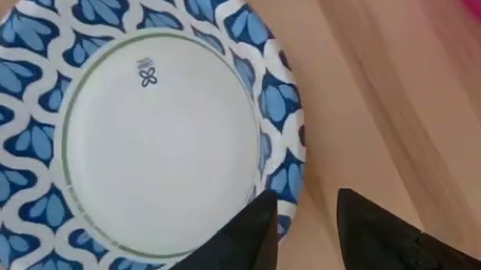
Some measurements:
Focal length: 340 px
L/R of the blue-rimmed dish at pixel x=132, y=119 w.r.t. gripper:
Left
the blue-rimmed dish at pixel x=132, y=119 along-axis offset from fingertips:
10.1 centimetres
